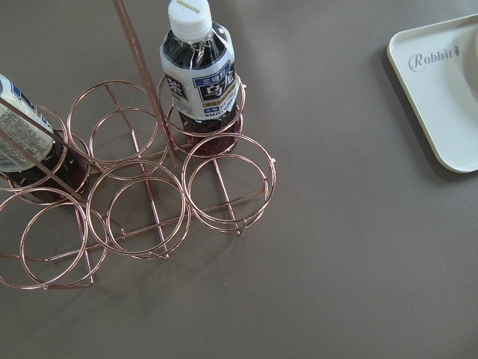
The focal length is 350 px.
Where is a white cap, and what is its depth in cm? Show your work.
Location: (190, 15)
Opposite edges: (169, 20), (211, 20)
Apparent span = 211 - 169 = 42 px
Physical span ≈ 3.0 cm
Distance from the camera = focal length × physical span / apparent span = 350 × 3.0 / 42 = 25.0 cm
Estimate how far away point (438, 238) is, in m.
0.430
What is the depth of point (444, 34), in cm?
51.3
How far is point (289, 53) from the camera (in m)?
0.493
